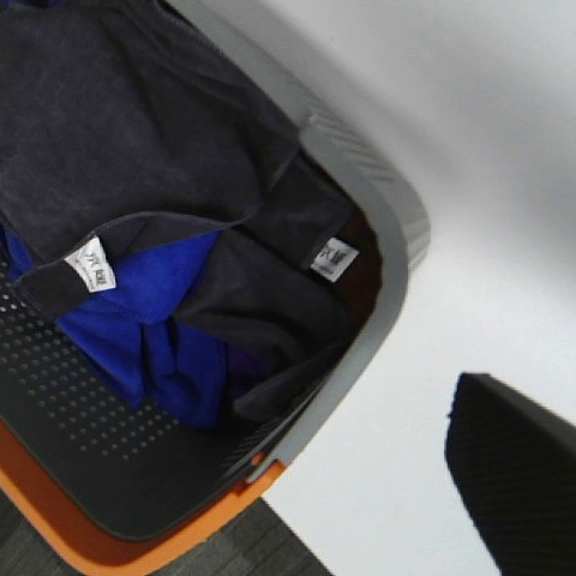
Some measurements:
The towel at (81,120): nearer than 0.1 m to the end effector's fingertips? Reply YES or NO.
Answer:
NO
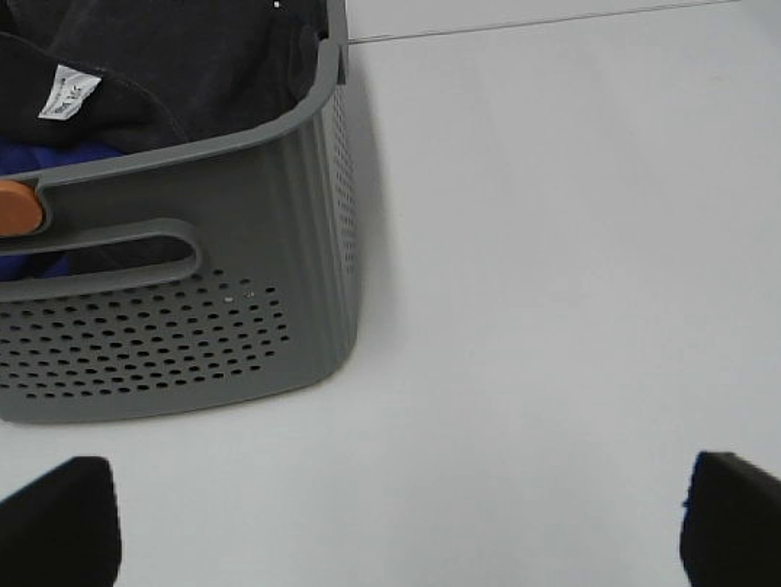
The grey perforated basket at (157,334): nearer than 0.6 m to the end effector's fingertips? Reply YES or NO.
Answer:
YES
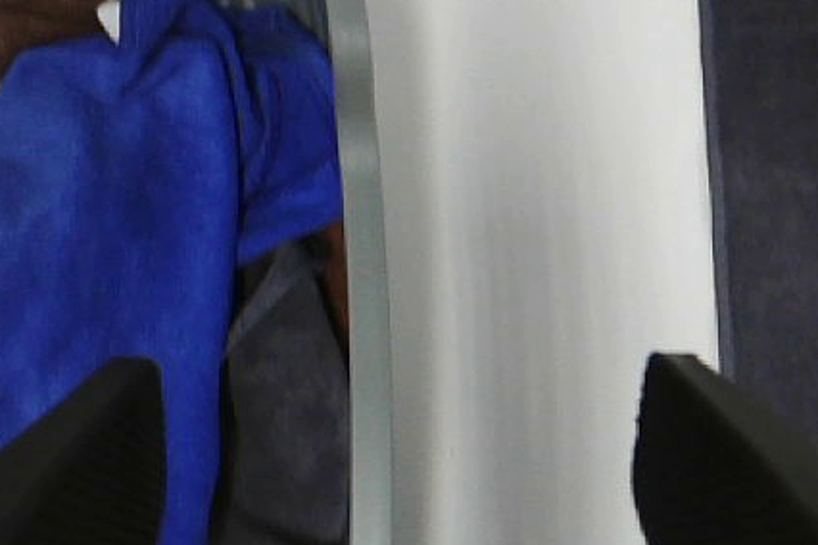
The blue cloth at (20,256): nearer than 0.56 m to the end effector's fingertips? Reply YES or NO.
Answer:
YES
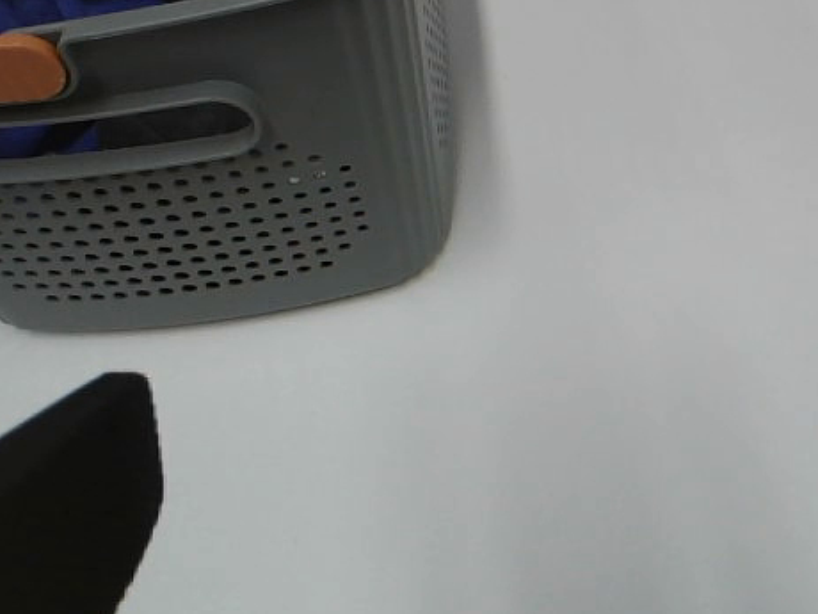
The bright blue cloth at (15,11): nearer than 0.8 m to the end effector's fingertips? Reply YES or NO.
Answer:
YES
